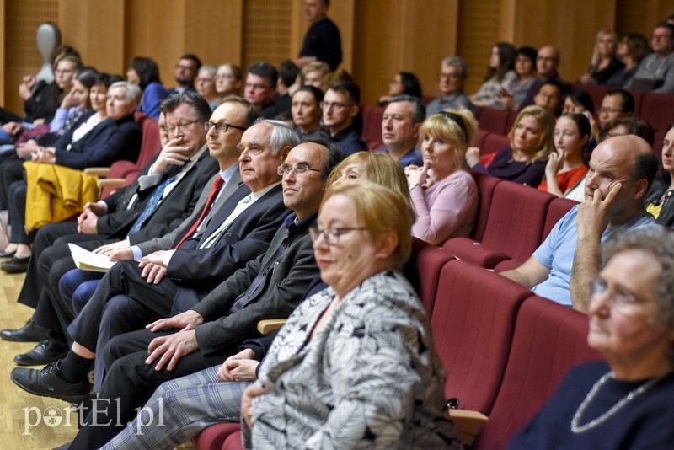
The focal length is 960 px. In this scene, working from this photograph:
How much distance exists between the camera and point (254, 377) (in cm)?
262

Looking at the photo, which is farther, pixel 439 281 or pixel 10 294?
pixel 10 294

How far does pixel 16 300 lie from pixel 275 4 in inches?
217

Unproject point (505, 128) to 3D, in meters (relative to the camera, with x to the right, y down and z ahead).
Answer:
(1.23, -0.70, 7.04)

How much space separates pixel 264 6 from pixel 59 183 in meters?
4.80

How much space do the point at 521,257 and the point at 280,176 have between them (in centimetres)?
106

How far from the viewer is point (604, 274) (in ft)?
5.49

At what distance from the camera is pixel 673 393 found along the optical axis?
1589 mm

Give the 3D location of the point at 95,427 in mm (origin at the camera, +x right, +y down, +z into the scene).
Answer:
(-702, 589, 2805)

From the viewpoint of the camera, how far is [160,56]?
991cm

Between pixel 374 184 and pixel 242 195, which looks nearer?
pixel 374 184

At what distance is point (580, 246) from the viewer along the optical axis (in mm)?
2809

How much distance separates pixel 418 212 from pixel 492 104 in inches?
178

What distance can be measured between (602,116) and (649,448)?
15.5 ft

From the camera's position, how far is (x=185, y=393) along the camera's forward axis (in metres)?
2.60

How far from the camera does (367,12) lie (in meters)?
10.2

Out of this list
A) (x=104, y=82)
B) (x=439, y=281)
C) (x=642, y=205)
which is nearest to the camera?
(x=439, y=281)

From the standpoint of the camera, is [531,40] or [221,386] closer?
[221,386]

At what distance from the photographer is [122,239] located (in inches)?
179

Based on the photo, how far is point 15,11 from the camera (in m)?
9.56

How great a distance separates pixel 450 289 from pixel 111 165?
12.9 feet

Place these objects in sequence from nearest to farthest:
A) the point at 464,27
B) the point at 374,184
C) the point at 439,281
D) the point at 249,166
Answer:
the point at 374,184 < the point at 439,281 < the point at 249,166 < the point at 464,27

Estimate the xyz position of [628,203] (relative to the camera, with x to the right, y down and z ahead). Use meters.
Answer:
(0.89, -0.07, 2.93)
